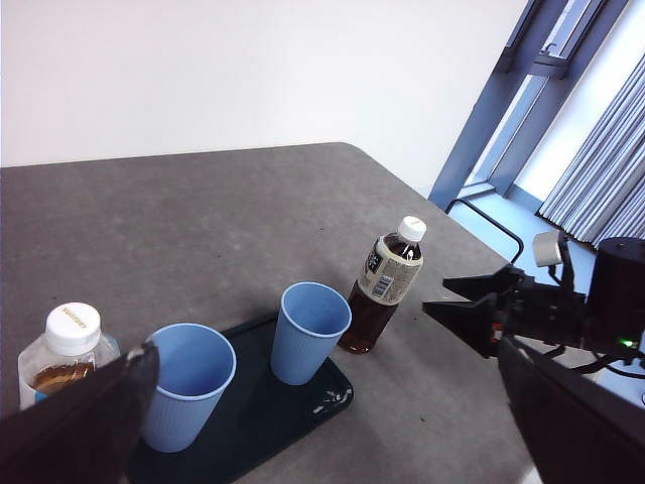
### If the bottle near column 395, row 259 and the white cap near column 73, row 330 swapped places, which way would the white cap near column 73, row 330 have to move across the image, right or left?
a) left b) right
b

### In a per-half count of items, which half's total, left or right, does the white cap near column 73, row 330 not add to?
a) right b) left
a

### First claim: the bottle near column 395, row 259 is closer to the camera than the white cap near column 73, row 330. Second claim: the white cap near column 73, row 330 is closer to the camera than the bottle near column 395, row 259. Which should be accepted, the second claim or the first claim?
a) the first claim b) the second claim
b

### If an ultrasonic sensor beside the lens pinged both, which echo would return first: the white cap near column 73, row 330 or the bottle near column 395, row 259?
a) the white cap b) the bottle
a

